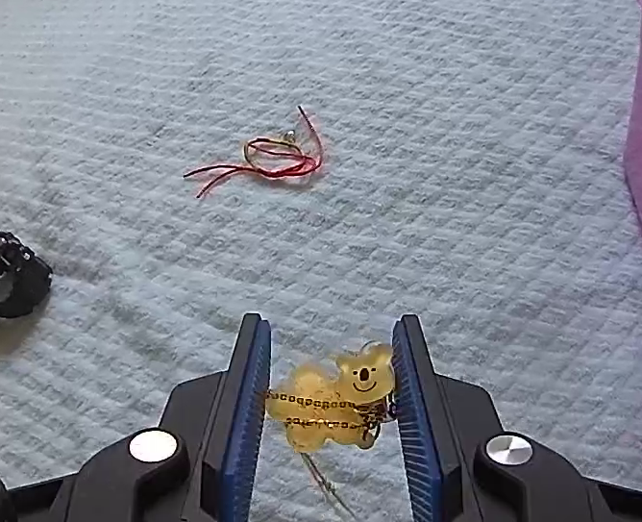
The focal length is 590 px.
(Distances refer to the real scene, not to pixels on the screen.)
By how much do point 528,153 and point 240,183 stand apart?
0.226 m

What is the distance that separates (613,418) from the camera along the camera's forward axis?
1.045 ft

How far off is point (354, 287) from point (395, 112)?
0.538 feet

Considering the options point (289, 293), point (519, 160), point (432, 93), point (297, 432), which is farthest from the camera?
point (432, 93)

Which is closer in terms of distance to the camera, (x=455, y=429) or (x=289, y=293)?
(x=455, y=429)

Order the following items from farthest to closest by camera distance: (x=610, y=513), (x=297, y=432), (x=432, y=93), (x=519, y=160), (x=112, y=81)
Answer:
(x=112, y=81) > (x=432, y=93) > (x=519, y=160) > (x=297, y=432) > (x=610, y=513)

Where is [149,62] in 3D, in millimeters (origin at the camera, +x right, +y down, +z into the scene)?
(-174, -198, 555)

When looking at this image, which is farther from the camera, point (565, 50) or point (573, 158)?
point (565, 50)

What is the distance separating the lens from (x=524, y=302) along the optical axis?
368mm

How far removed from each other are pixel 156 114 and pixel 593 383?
420 millimetres

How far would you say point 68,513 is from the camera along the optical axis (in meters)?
0.066

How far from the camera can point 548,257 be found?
0.384 meters

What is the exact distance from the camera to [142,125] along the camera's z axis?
1.663 feet

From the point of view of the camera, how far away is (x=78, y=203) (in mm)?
464

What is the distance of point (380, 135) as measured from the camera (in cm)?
46.2

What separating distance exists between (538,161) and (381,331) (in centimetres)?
18.4

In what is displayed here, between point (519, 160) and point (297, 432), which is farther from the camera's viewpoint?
point (519, 160)

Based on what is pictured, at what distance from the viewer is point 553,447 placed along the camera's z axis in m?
0.318

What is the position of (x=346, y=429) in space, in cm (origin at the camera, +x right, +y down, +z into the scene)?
(0.5, 3.3, 11.2)

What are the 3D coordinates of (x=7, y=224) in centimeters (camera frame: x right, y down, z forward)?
(-27.6, -2.7, 46.8)

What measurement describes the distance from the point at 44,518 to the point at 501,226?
0.378m

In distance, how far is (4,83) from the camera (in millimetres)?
579

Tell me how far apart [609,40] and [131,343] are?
19.50 inches
